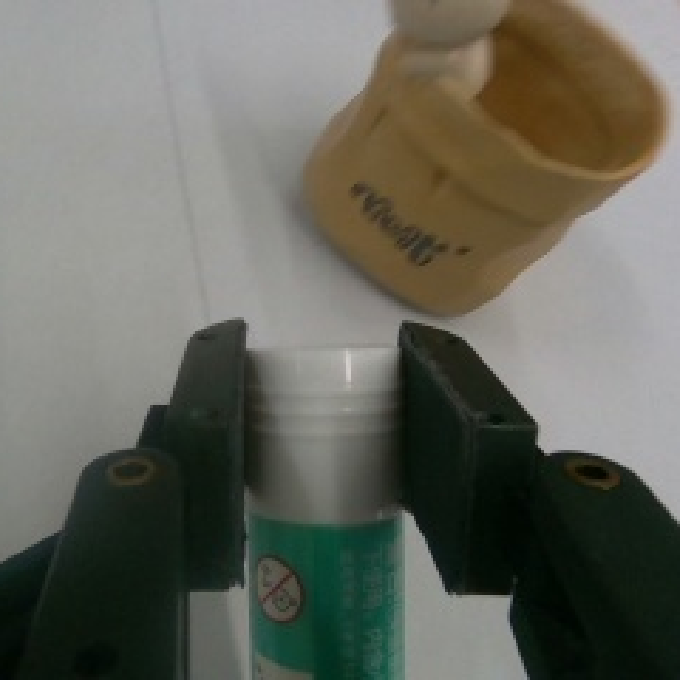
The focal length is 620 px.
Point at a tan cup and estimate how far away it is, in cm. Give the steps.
Location: (485, 168)
Opposite edges: (389, 38), (560, 239)
Size in the image = √((560 − 389)² + (239 − 38)²) = 264 px
Physical size ≈ 7.2 cm
Distance = focal length × physical size / size in the image = 620 × 7.2 / 264 = 16.9 cm
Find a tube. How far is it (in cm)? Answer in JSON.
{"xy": [324, 568], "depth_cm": 8.5}
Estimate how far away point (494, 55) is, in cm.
19.3
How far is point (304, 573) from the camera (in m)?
0.09
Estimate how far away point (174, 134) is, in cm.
22.3
